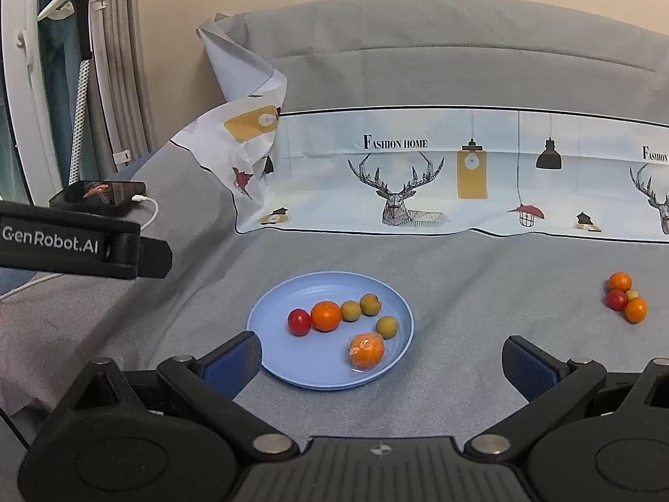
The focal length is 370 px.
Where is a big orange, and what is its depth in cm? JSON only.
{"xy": [327, 315], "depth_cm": 43.7}
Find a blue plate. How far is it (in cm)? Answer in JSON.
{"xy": [313, 362], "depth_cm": 40.4}
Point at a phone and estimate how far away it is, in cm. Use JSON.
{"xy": [104, 198], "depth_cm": 39.0}
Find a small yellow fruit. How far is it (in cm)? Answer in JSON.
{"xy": [371, 306], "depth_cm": 46.6}
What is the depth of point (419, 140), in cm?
72.3
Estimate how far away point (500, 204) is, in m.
0.709
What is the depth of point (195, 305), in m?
0.466
